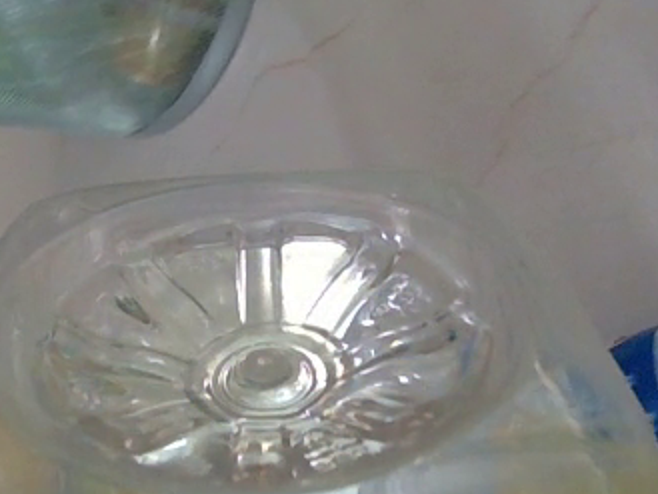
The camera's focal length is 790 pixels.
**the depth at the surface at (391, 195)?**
Roughly 13.7 in.

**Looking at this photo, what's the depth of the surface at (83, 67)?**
Roughly 15.5 in.

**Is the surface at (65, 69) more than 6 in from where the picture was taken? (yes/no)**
Yes.

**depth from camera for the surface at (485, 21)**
Roughly 12.9 in.

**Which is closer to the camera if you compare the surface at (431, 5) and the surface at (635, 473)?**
The surface at (635, 473).

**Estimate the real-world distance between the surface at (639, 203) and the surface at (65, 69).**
Roughly 10.8 in.

